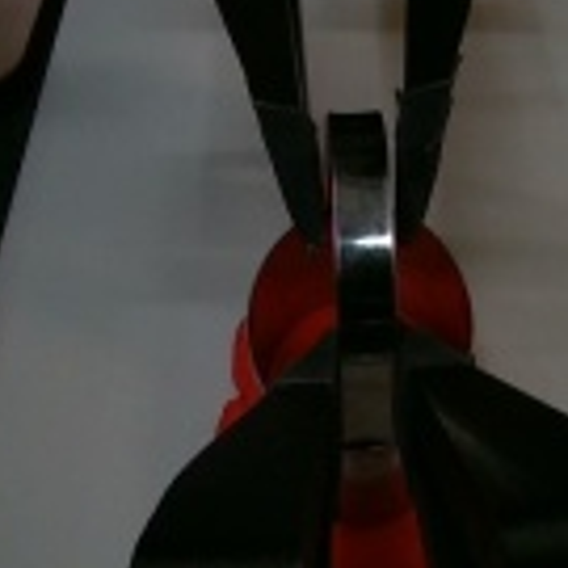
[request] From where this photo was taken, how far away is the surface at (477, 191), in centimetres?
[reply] ~23.3 cm.
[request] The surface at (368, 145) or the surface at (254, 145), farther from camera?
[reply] The surface at (254, 145).
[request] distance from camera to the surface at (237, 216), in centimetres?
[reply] ~22.6 cm.
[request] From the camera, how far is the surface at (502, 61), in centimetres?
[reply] ~26.8 cm.
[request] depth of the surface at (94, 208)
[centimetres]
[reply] ~22.7 cm.
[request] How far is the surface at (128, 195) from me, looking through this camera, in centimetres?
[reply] ~23.0 cm.
